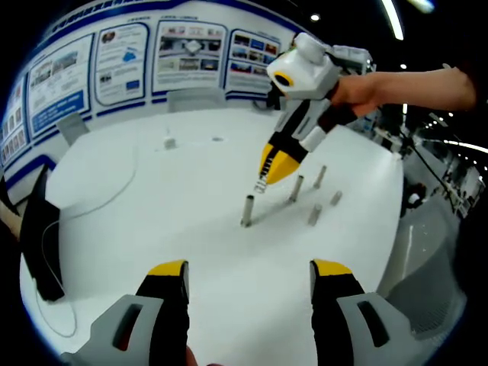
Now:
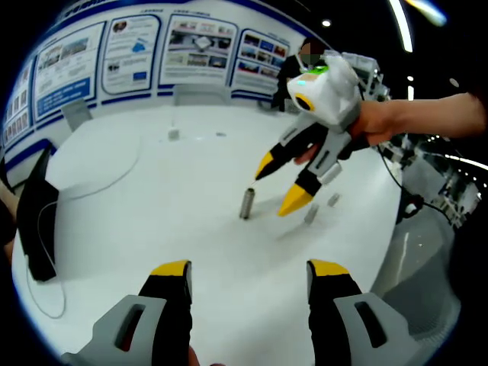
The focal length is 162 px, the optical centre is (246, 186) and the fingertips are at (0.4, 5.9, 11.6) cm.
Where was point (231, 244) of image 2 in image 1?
[233, 251]
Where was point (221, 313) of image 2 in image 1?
[225, 317]
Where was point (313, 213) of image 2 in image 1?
[316, 213]
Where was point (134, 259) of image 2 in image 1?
[139, 271]
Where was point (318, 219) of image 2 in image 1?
[322, 219]
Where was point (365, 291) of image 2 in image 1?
[368, 290]
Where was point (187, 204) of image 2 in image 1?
[187, 214]
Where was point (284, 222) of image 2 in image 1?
[287, 225]
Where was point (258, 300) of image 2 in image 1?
[262, 303]
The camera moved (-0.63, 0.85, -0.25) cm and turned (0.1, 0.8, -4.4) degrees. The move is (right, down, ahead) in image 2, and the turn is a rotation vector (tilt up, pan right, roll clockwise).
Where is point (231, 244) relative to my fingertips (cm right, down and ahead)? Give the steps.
Same point in image 1: (233, 251)
Lens distortion: small
Without the rotation = (233, 251) rotated by (-0.1, -0.8, 4.4) degrees = (226, 250)
Parallax in y = 250 - 244 = 6 px, too small to triangulate
Depth by eye ≈ 21.7 cm
Right of the camera ≈ -2.1 cm
Down from the camera ≈ 8.1 cm
Offset = (right, down, depth) - fingertips = (-2.1, 8.1, 21.7) - (0.4, 5.9, 11.6) = (-2.5, 2.2, 10.1) cm
Between the fingers? no
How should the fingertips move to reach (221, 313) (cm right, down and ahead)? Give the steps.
Same point in image 1: (225, 317)
Lens distortion: too large to triangulate
Depth by eye ≈ 13.6 cm
Right of the camera ≈ -2.8 cm
Down from the camera ≈ 13.9 cm
Offset = (right, down, depth) - fingertips = (-2.8, 13.9, 13.6) - (0.4, 5.9, 11.6) = (-3.2, 8.0, 2.0) cm
Between the fingers? no
